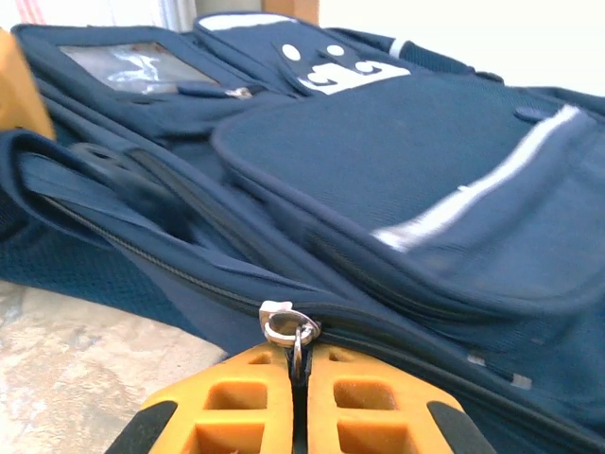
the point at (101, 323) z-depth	18.9 centimeters.
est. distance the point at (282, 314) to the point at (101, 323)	14.7 centimeters.
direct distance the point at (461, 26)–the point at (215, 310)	57.0 centimeters.
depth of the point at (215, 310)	10.7 centimeters.
